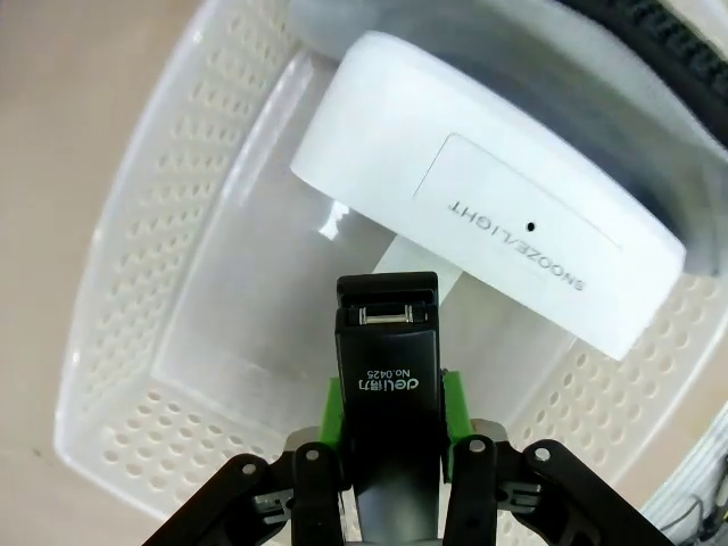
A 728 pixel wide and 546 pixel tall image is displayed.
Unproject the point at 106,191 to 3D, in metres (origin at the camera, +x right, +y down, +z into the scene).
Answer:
(-0.127, -0.043, 0.173)

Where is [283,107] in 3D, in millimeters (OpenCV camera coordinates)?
(-34, -74, 165)

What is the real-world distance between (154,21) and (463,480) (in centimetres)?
22.3

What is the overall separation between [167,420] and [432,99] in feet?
0.580

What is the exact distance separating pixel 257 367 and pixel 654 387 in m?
0.186

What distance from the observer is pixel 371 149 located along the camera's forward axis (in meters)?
0.102

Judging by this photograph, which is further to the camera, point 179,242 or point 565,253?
point 179,242

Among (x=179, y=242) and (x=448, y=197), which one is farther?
(x=179, y=242)

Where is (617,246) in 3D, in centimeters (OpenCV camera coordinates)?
(7.5, -1.0, 10.6)

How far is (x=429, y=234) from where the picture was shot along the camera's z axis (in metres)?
0.109

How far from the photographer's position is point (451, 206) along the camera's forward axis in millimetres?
105

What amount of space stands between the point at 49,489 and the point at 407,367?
0.319 metres

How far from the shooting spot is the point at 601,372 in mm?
172

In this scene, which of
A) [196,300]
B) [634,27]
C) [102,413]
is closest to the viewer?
[634,27]

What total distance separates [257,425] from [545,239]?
0.552 ft

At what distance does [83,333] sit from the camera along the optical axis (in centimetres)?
11.6

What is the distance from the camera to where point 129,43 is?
0.509ft

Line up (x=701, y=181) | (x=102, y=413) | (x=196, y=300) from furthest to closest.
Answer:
1. (x=196, y=300)
2. (x=102, y=413)
3. (x=701, y=181)

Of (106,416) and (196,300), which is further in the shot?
(196,300)

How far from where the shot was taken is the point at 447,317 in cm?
19.2

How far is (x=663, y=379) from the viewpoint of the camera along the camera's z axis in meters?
0.139

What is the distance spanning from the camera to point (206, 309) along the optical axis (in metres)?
0.189

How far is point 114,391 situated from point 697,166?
0.234 meters
